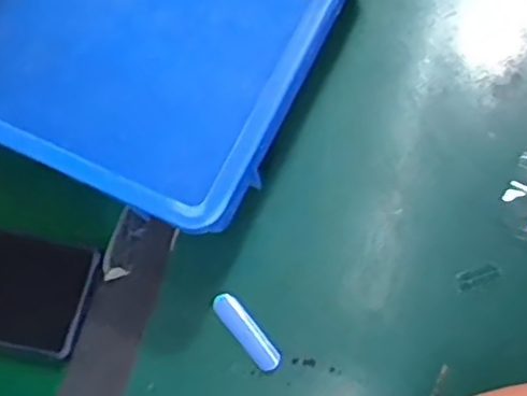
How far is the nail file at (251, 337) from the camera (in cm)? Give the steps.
Opposite edges: (217, 295), (276, 368)
Physical span ≈ 6.4 cm
Span in the image = √((276 − 217)² + (368 − 295)²) = 94 px
Focal length ≈ 700 px
Distance from the camera = focal length × physical span ÷ span in the image = 700 × 6.4 ÷ 94 = 47.7 cm
